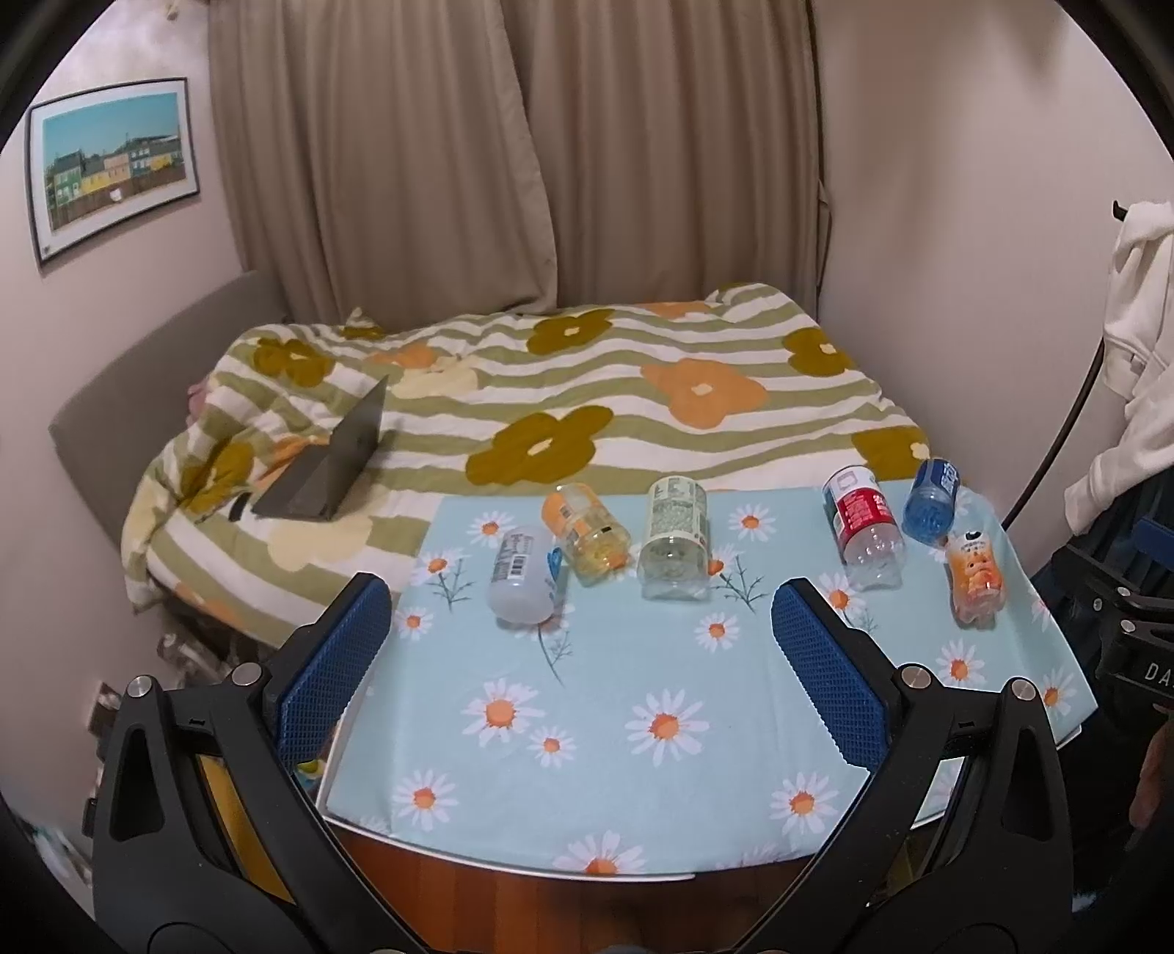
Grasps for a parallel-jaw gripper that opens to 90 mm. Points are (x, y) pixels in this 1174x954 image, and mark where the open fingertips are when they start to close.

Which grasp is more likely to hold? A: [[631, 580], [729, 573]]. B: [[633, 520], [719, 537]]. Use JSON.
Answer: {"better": "B", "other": "misses"}

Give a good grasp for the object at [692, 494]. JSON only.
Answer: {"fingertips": [[634, 529], [716, 533]]}

